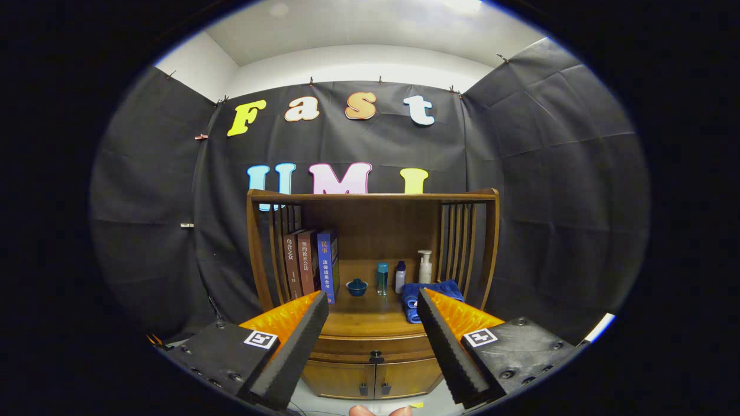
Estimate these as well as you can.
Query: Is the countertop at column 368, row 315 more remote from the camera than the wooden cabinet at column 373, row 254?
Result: no
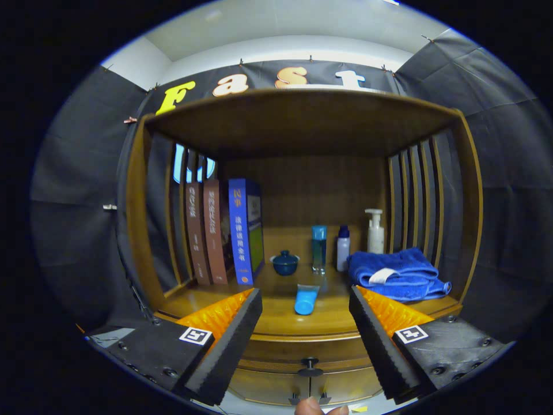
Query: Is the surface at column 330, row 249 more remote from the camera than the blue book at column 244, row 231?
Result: yes
